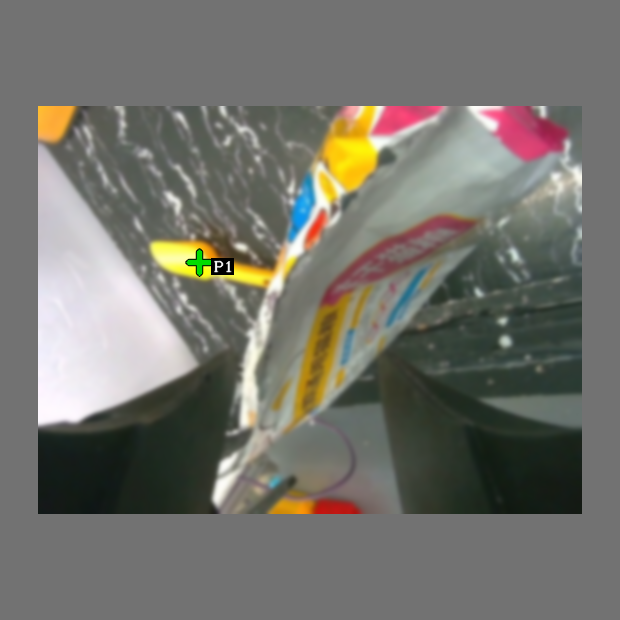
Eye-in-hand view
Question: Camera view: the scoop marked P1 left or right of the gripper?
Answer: Left

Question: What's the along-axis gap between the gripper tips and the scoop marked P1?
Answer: 12.4 inches

